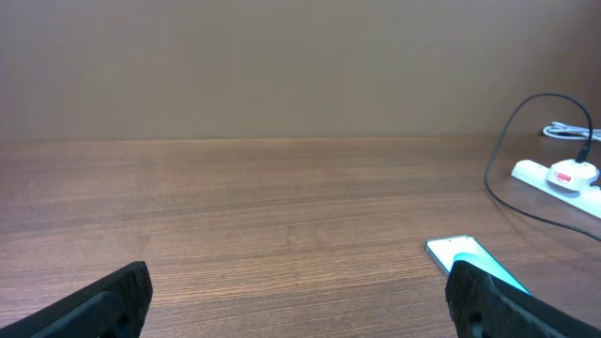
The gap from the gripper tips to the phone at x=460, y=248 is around 0.334 meters.
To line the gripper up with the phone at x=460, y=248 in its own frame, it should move 0.191 meters to the right and 0.172 meters down.
